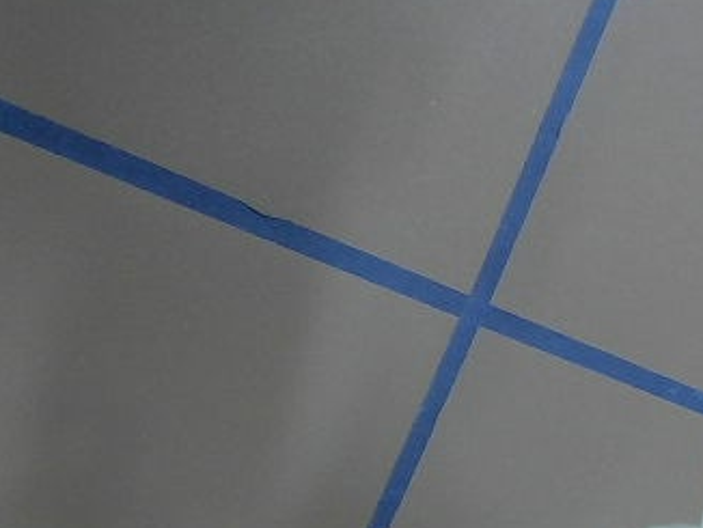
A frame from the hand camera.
<question>So how far away from us is pixel x=292, y=488 in this picture?
1) 0.40 m
2) 0.59 m</question>
<answer>1</answer>
<question>So how far away from us is pixel x=309, y=259 in this picture?
1) 0.78 m
2) 0.10 m
3) 0.19 m
4) 0.39 m</question>
<answer>4</answer>
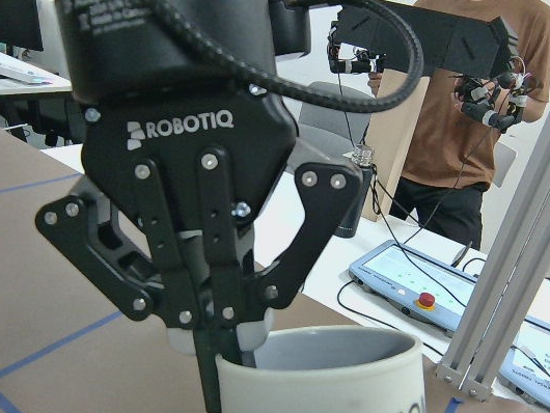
<question>So how far away from us is pixel x=81, y=79 in this picture?
1) 0.29 m
2) 0.16 m
3) 0.52 m
4) 0.09 m</question>
<answer>2</answer>
<question>So how far away from us is pixel x=24, y=307 in this picture?
1) 0.60 m
2) 0.42 m
3) 1.23 m
4) 0.86 m</question>
<answer>1</answer>
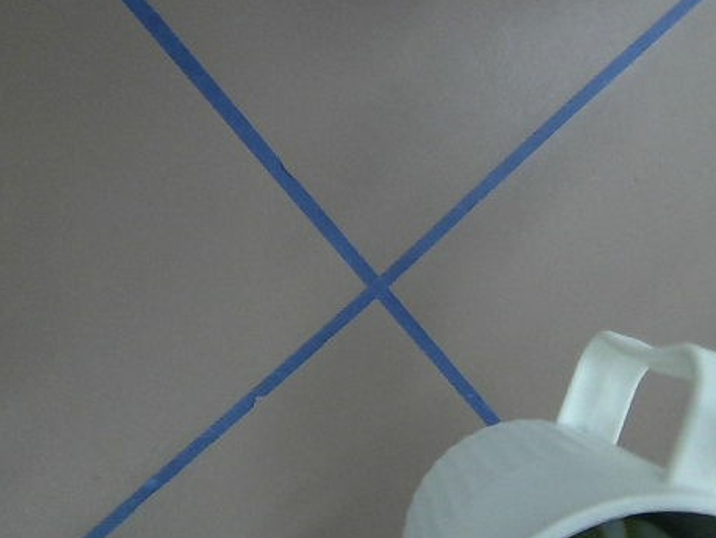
<question>So how far away from us is pixel x=254, y=331 in this picture?
1) 0.85 m
2) 0.24 m
3) 1.61 m
4) 0.45 m</question>
<answer>4</answer>
<question>So how far away from us is pixel x=560, y=19 in this picture?
1) 0.46 m
2) 1.00 m
3) 2.15 m
4) 0.21 m</question>
<answer>1</answer>
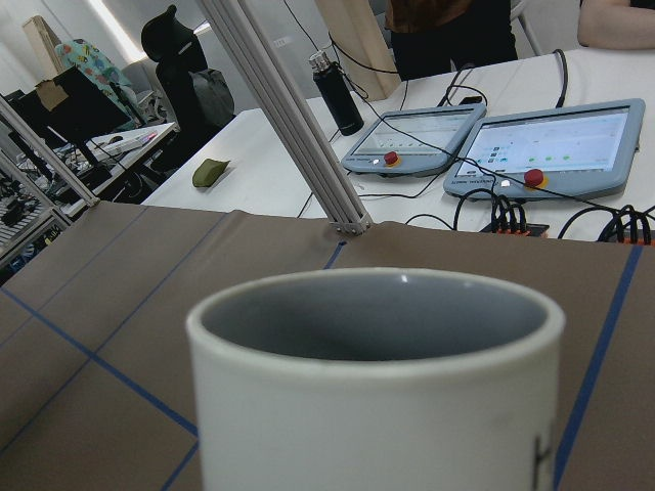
<question>So how far away from us is pixel x=472, y=23 in this picture?
1) 3.19 m
2) 1.47 m
3) 0.68 m
4) 0.31 m</question>
<answer>2</answer>
<question>So how far away from us is pixel x=448, y=110 in this picture?
1) 0.61 m
2) 1.07 m</question>
<answer>2</answer>
